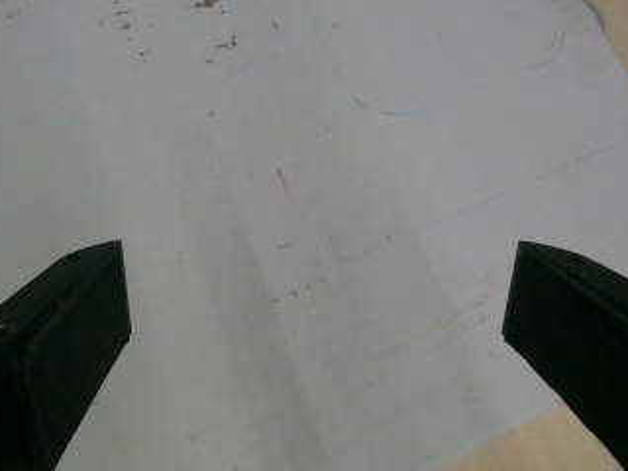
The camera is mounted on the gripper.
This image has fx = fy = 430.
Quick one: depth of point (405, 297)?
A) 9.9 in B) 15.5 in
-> A) 9.9 in
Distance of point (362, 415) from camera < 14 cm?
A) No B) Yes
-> A) No
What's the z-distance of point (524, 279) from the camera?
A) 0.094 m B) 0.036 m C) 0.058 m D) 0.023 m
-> A) 0.094 m
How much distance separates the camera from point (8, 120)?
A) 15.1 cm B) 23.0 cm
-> B) 23.0 cm
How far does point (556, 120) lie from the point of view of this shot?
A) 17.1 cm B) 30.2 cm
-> B) 30.2 cm
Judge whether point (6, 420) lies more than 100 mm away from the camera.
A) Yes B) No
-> B) No
